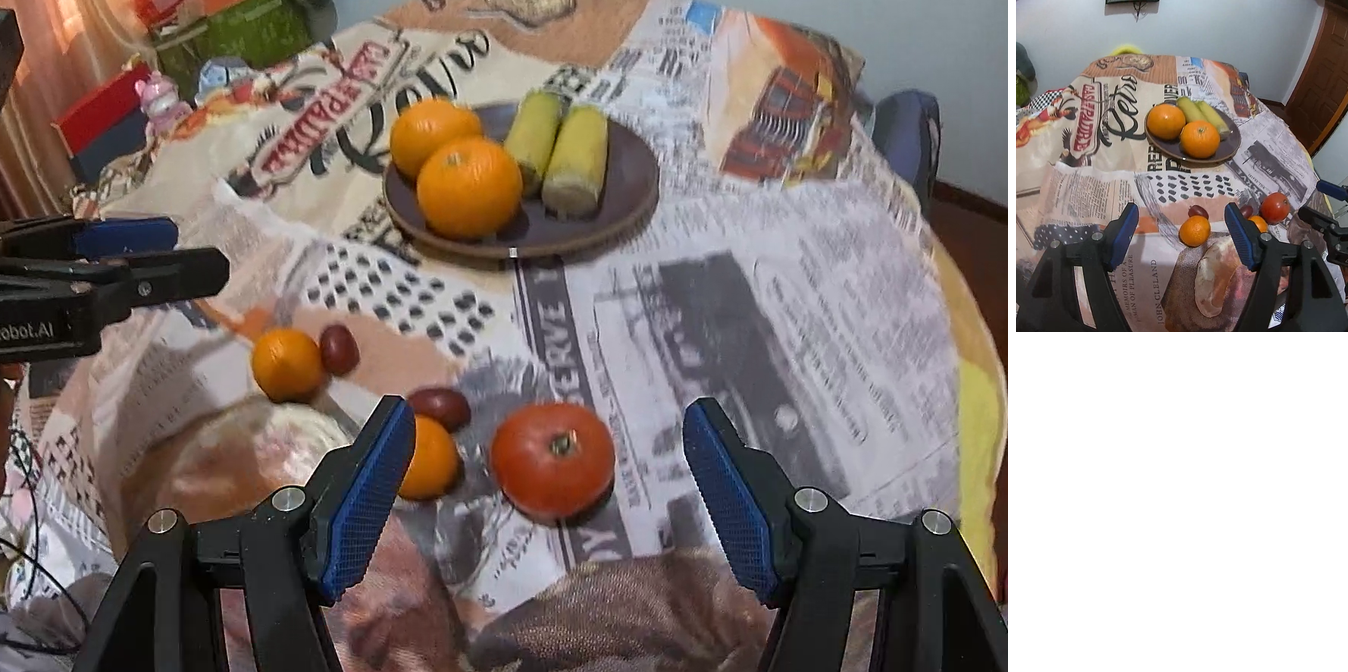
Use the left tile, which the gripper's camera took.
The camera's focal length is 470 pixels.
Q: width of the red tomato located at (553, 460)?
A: 49 millimeters.
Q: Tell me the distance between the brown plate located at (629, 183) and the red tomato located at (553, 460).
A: 212 millimeters.
